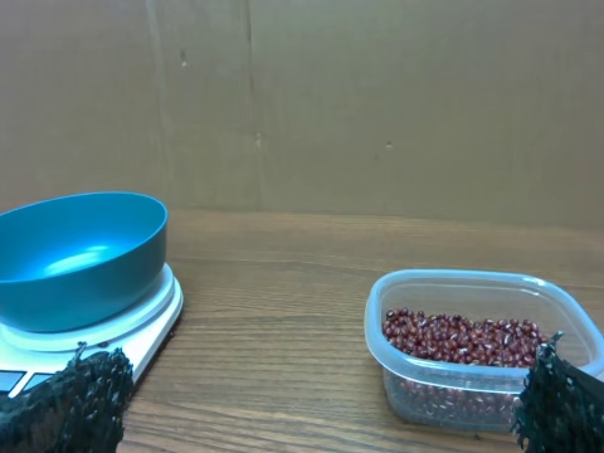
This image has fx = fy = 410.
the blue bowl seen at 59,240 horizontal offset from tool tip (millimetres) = 277 left
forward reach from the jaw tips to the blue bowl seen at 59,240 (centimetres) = 29.2
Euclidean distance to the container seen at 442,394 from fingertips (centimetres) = 19.5
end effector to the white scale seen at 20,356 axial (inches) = 6.9
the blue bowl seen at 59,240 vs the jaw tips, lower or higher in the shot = higher
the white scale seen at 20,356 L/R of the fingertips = left
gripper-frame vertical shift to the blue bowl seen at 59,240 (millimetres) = 114 down
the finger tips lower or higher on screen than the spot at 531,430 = higher
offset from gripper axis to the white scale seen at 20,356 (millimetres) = 248 left, 158 down
